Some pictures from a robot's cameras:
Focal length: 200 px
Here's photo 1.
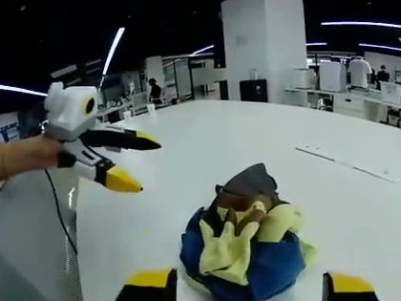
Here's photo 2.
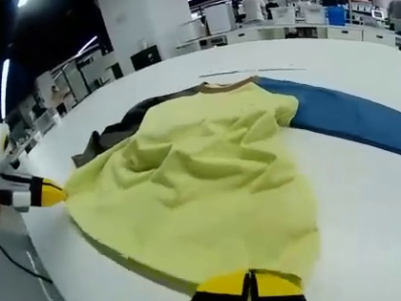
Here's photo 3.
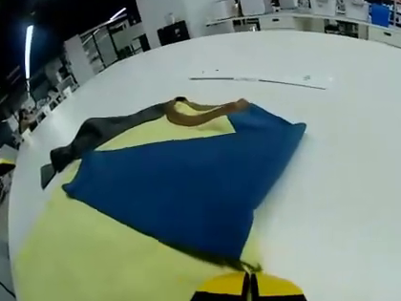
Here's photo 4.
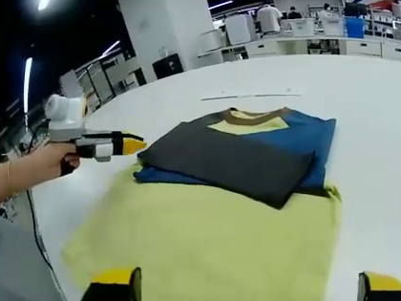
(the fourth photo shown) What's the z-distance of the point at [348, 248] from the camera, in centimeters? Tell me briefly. Its depth is about 12.1 cm.
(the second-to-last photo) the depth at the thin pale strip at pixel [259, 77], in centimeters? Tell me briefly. It's 34.7 cm away.
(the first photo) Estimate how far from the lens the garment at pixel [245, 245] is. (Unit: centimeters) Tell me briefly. I'd say 15.7 cm.
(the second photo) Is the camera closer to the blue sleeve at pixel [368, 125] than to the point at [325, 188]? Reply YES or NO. NO.
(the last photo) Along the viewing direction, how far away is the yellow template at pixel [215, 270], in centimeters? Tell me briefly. Approximately 15.9 cm.
